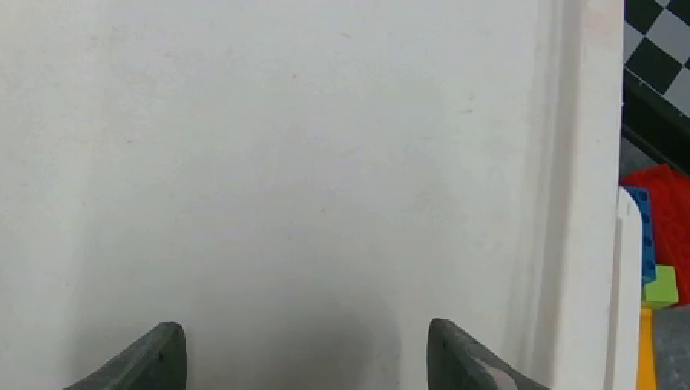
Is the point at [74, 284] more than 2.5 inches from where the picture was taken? yes
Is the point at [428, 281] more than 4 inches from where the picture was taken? yes
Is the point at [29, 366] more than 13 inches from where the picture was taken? no
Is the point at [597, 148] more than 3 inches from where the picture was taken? yes
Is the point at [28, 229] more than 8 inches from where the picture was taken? no
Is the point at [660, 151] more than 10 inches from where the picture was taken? yes
